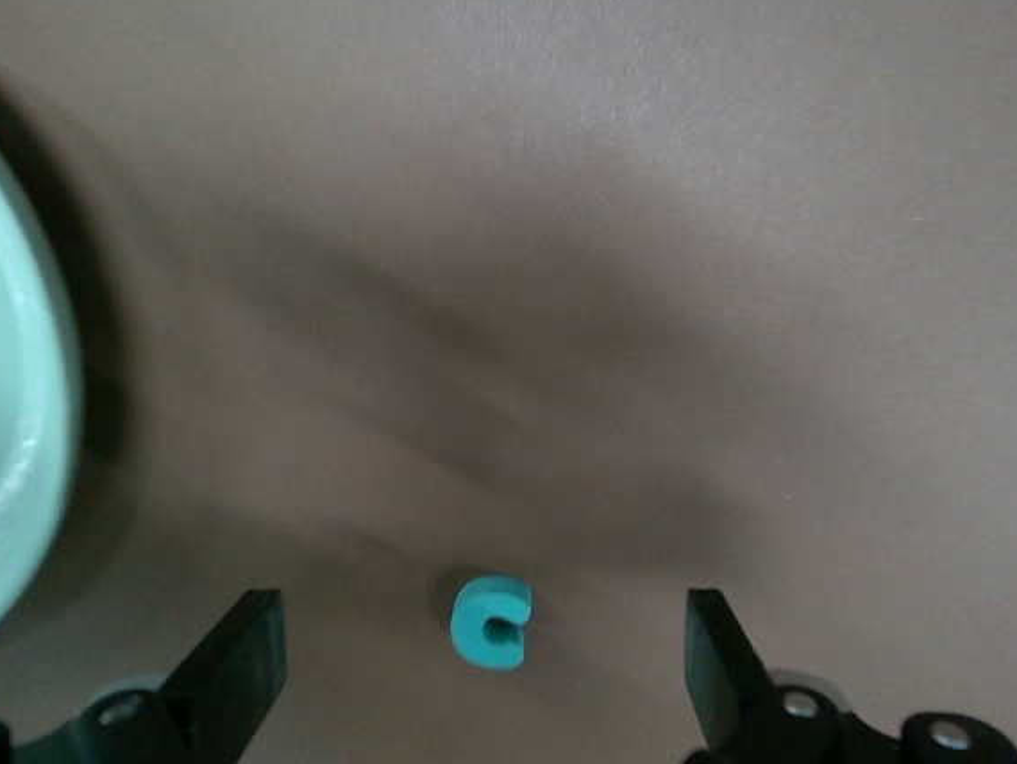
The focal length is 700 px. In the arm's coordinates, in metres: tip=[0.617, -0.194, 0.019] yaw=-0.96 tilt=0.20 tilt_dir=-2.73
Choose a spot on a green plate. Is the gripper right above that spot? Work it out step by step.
Green plate: at (13, 333)
Going straight down, the gripper lands at: (496, 535)
Error right in the image ≈ -0.122 m
Error up in the image ≈ 0.061 m
Image right, in the arm's axes = (cos(yaw), sin(yaw)) = (cos(-0.96), sin(-0.96)) = (0.574, -0.819)
Image up, in the arm's axes = (-sin(yaw), cos(yaw)) = (0.819, 0.574)
Move = error right · image right + error up · image up = -0.122 · (0.574, -0.819) + 0.061 · (0.819, 0.574) = (-0.020, 0.135) m
Target = tip + move = (0.617, -0.194) + (-0.020, 0.135) = (0.597, -0.059) m
Distance to move = √((-0.020)² + 0.135²) = 0.136 m
Lined up (within 0.02 m)? 0.136 ≥ 0.02, so no
